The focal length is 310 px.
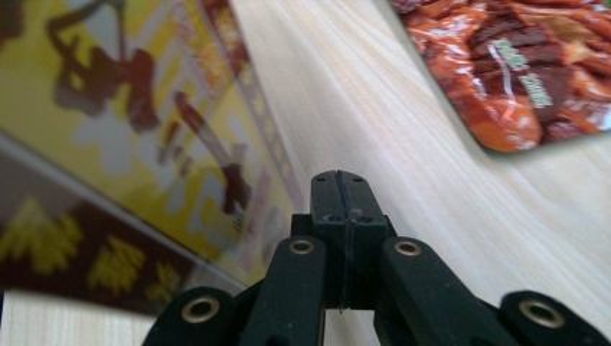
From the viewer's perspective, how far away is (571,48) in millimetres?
150

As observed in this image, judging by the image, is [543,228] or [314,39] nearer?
[543,228]

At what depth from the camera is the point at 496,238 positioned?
0.398 feet

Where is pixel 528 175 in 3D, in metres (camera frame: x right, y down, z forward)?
(0.095, 0.001, 0.132)

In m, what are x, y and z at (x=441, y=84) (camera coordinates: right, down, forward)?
(0.069, -0.045, 0.158)

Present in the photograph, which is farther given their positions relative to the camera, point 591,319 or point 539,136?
point 539,136

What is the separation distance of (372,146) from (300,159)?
0.036m

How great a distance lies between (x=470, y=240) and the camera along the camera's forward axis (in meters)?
0.123

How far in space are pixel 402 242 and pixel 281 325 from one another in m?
0.034

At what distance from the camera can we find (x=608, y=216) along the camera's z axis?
0.119 meters

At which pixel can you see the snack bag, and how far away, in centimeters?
(520, 65), 15.0 centimeters

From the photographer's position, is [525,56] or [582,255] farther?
[525,56]

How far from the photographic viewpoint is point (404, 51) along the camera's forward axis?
182mm

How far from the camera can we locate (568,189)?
0.415ft

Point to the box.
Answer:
(136, 121)

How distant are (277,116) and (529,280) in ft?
0.437

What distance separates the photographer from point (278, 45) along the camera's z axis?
0.665ft

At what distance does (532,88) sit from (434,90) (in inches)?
1.68

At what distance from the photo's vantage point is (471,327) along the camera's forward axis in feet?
0.153
